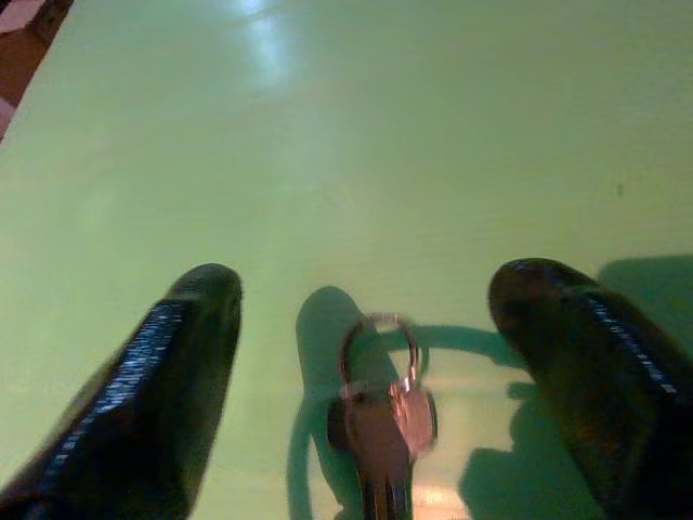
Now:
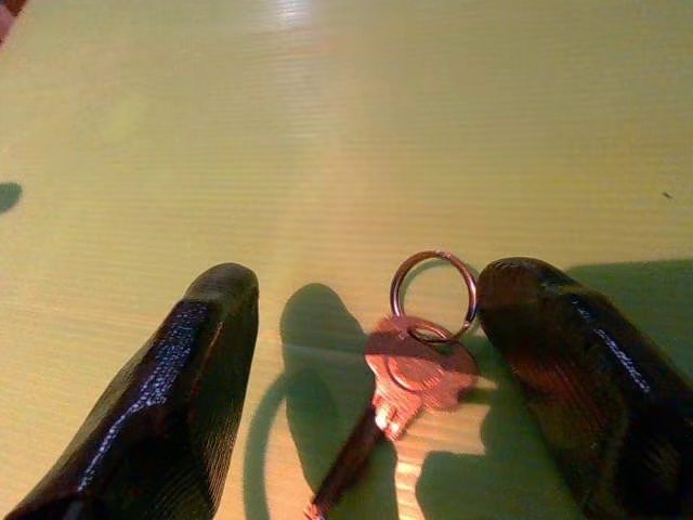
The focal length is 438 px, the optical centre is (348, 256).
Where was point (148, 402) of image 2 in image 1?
on the gripper
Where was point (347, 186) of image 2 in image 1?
hidden
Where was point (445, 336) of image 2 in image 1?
moved
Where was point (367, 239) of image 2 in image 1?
hidden
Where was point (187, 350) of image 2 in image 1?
on the gripper
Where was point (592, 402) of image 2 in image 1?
on the gripper
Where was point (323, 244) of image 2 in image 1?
hidden
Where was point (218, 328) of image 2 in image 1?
on the gripper
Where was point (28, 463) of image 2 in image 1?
out of view
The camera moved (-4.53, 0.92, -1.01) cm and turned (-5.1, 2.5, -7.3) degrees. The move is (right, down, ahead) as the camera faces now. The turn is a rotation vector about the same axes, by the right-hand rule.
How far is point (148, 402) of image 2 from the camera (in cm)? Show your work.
In image 1: it moves with the camera, so can't triangulate
Depth by eye ≈ 5.9 cm
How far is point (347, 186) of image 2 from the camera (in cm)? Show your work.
In image 1: hidden, so can't triangulate
Depth by eye ≈ 13.4 cm
